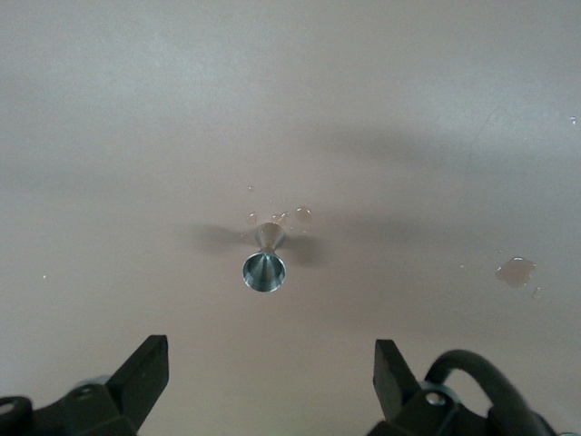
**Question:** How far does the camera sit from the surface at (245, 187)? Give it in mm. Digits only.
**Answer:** 478

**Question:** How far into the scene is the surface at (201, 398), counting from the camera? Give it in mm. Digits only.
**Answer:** 592

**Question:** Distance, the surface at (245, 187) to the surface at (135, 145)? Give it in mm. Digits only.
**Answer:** 153

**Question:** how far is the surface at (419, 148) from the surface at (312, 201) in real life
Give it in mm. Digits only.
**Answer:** 157

